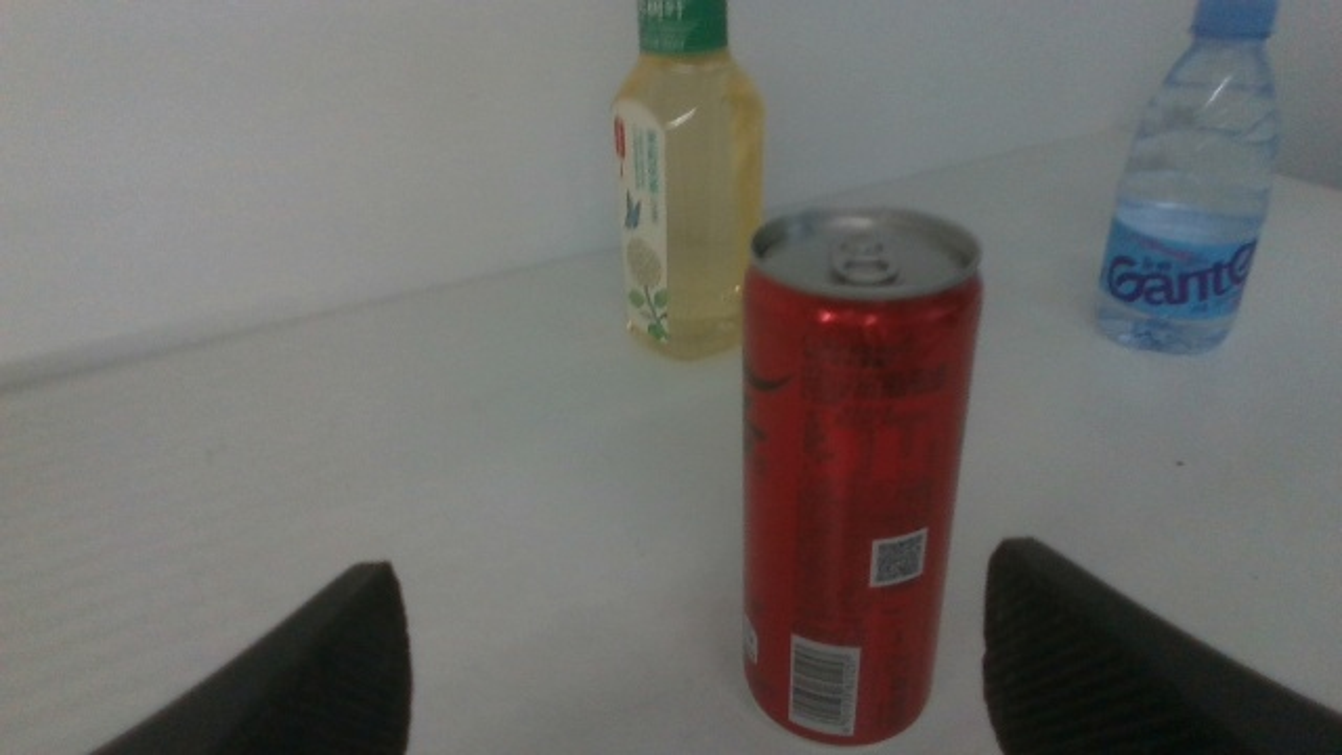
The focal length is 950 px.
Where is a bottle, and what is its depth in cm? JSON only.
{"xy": [1196, 185], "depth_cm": 42.2}
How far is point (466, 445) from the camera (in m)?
0.424
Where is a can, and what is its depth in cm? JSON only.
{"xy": [864, 290], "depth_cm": 20.2}
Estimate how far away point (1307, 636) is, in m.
0.307
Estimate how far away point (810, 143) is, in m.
0.658
